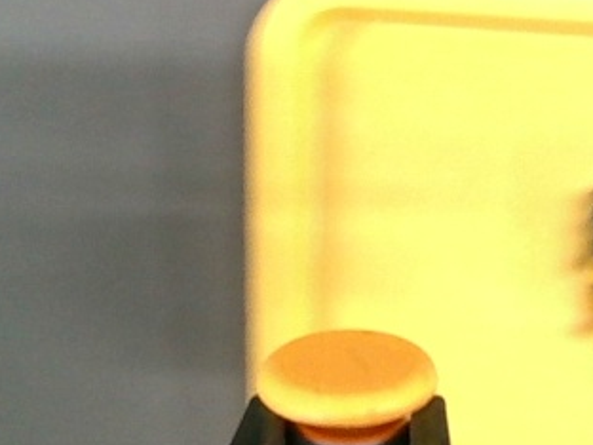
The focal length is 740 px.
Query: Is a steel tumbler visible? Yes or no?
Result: no
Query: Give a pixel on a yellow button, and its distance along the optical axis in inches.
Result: (346, 386), 6.0 in
